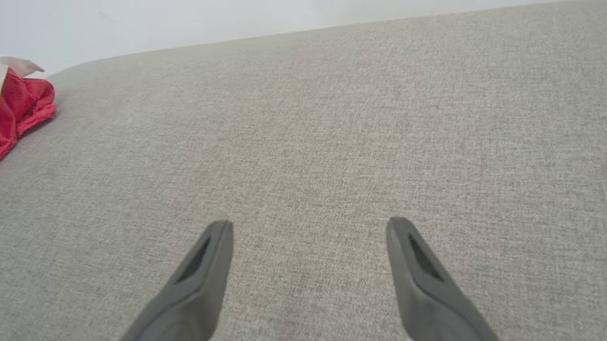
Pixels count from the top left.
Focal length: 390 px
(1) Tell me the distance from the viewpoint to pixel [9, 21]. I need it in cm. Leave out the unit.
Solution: 81.3
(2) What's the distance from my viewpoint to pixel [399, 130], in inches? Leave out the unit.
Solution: 7.8
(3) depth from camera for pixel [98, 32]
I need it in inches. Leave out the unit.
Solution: 29.4
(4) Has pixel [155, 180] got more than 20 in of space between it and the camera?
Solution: No
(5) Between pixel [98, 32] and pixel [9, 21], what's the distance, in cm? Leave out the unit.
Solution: 22.5
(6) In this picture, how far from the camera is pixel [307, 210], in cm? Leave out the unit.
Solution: 17.5
